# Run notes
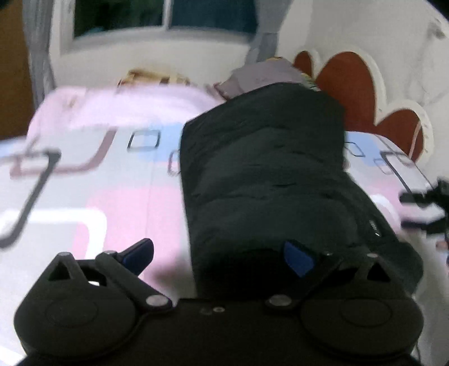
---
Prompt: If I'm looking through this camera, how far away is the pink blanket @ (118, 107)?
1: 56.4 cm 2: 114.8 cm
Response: 1: 56.4 cm

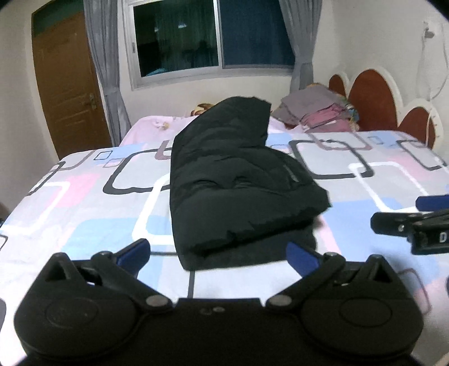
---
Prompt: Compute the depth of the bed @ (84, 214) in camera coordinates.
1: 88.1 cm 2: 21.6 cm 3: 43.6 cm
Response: 3: 43.6 cm

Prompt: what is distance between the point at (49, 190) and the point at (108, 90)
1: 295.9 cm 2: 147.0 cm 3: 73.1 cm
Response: 2: 147.0 cm

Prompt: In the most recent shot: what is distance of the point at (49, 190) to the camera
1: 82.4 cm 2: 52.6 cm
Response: 2: 52.6 cm

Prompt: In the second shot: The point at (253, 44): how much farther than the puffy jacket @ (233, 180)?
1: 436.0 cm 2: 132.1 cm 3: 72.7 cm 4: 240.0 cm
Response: 2: 132.1 cm

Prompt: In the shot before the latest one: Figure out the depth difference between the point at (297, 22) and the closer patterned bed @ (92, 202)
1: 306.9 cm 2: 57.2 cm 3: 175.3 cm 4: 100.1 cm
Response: 4: 100.1 cm

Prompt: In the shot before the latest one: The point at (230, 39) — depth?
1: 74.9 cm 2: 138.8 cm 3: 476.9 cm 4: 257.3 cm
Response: 2: 138.8 cm

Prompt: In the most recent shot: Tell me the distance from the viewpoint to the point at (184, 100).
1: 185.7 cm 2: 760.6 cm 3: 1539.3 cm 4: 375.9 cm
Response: 1: 185.7 cm

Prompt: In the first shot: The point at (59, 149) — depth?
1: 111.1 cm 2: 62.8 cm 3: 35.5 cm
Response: 3: 35.5 cm

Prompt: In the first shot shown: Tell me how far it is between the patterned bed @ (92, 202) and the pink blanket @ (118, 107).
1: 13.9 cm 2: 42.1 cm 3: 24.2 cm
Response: 2: 42.1 cm

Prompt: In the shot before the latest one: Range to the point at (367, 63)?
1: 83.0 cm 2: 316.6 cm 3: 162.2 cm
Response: 1: 83.0 cm

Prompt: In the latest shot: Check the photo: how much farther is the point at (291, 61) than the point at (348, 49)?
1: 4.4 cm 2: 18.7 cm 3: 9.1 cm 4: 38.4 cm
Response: 4: 38.4 cm

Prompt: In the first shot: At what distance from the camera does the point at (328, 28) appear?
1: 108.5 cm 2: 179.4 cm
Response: 1: 108.5 cm

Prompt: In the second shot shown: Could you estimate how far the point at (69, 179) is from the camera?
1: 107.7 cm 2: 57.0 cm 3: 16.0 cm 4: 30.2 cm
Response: 2: 57.0 cm

